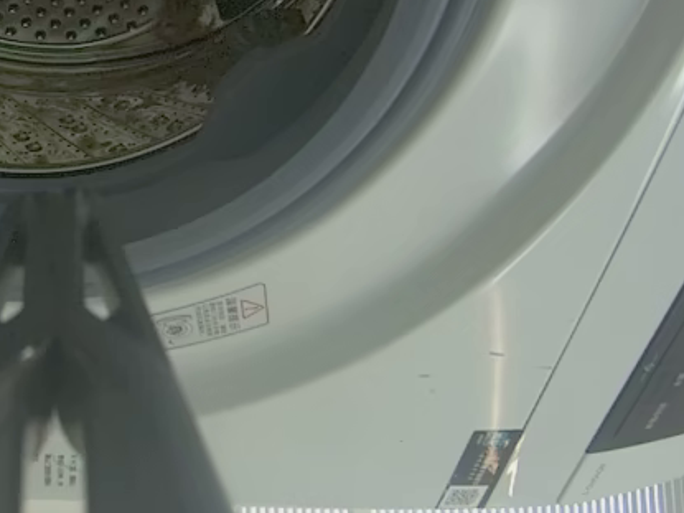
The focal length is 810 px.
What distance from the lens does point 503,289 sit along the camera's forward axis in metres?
0.387

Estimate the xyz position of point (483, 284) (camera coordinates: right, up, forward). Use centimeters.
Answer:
(5.6, -1.1, 38.3)

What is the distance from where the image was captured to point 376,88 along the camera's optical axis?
12.82 inches

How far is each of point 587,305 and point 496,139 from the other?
0.315 feet

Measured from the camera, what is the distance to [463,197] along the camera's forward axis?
1.210 ft

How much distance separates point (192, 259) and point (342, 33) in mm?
116

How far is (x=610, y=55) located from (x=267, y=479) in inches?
10.10

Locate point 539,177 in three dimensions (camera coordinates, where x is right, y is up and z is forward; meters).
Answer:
(0.075, 0.033, 0.364)

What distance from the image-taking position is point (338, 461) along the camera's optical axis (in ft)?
1.460

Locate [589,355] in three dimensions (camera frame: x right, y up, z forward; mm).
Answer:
(107, -44, 432)

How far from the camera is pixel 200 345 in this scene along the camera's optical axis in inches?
15.76

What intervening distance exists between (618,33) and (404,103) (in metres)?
0.077

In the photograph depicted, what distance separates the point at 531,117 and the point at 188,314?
16.7cm

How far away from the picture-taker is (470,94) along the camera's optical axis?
33.9 centimetres

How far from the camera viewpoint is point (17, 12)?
668 millimetres

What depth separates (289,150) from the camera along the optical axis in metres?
0.343

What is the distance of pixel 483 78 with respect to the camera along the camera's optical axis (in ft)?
1.103

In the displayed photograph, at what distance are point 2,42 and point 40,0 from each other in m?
0.054
